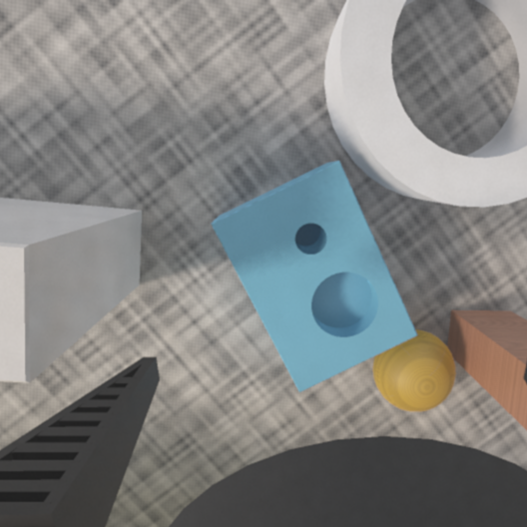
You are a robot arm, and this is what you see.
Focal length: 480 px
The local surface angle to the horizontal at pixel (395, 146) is 0 deg.
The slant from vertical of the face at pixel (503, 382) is 0 deg.
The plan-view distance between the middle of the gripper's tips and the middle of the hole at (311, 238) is 28 mm.
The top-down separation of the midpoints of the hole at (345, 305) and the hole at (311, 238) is 32 mm.
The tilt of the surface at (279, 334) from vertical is 90 deg.
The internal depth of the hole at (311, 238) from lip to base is 25 mm.
